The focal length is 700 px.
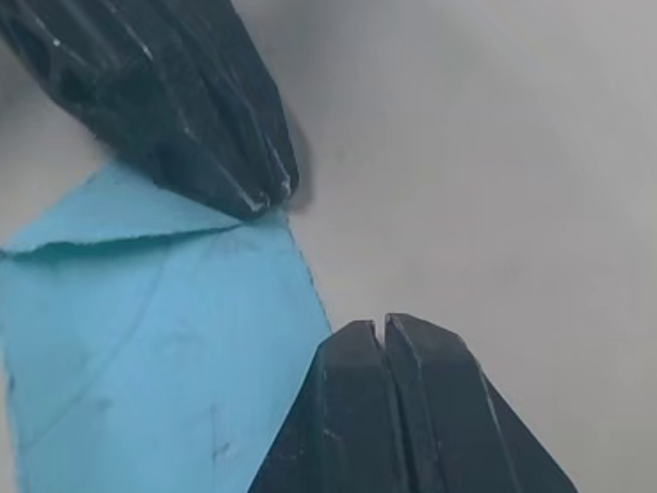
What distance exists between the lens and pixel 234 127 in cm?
11.2

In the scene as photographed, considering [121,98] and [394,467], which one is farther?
[121,98]

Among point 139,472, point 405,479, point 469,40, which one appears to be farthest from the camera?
point 469,40

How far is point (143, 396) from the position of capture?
0.098m

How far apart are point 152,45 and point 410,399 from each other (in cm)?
6.5

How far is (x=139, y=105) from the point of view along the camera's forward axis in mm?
107

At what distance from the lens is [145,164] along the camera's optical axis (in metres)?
0.117

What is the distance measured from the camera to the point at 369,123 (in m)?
0.127

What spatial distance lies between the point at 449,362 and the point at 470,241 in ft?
0.129

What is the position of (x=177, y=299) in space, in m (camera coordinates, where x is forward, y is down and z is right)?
(0.105, 0.008, -0.023)

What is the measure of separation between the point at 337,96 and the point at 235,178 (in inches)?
1.20

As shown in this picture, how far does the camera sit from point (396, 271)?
0.367 feet

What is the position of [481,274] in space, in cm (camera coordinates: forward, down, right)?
(11.0, 0.5, 2.4)

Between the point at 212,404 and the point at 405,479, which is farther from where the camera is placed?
the point at 212,404

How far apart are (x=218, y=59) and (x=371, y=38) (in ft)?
0.137

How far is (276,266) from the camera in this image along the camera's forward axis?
0.363 feet

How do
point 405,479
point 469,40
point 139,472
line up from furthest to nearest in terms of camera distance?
point 469,40 → point 139,472 → point 405,479

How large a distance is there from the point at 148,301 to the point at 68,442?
0.023 metres

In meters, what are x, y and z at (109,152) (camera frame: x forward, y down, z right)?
(0.126, -0.017, -0.040)

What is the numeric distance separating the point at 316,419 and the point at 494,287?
4.8cm

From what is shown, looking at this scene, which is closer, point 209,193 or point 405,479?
point 405,479

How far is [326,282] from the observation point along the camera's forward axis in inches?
4.42

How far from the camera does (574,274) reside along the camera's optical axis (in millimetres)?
109
